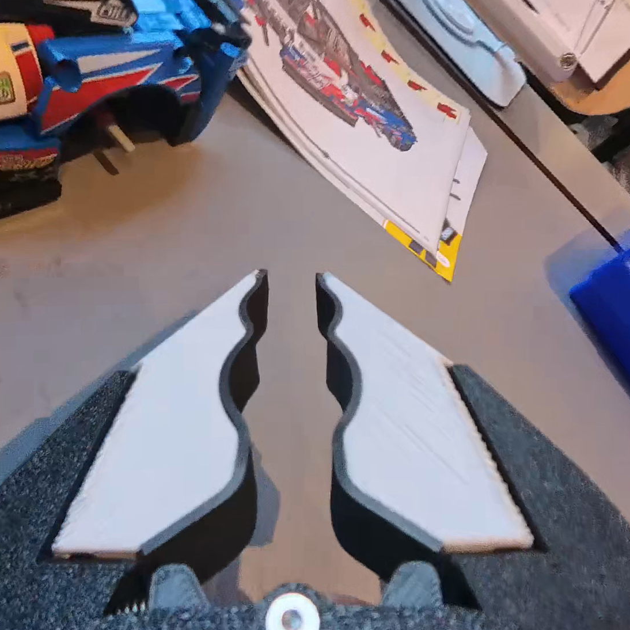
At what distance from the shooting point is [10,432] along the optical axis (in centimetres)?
12.7

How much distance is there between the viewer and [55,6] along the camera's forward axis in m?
0.135

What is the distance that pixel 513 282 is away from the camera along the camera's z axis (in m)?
0.335

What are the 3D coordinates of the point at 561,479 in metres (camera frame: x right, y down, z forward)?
(0.038, 0.026, 0.074)

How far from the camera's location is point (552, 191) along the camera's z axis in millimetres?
460

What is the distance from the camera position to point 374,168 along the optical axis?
0.985ft

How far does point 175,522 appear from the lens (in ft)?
0.212

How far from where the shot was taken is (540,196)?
1.439 ft

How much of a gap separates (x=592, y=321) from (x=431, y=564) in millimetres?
361

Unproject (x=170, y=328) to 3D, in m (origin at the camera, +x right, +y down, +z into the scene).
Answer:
(-0.055, 0.005, 0.170)

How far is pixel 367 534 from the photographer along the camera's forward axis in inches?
2.78

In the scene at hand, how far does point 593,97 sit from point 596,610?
1.560ft

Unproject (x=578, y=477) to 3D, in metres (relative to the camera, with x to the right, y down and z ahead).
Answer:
(0.041, 0.026, 0.075)

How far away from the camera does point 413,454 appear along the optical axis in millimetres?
77
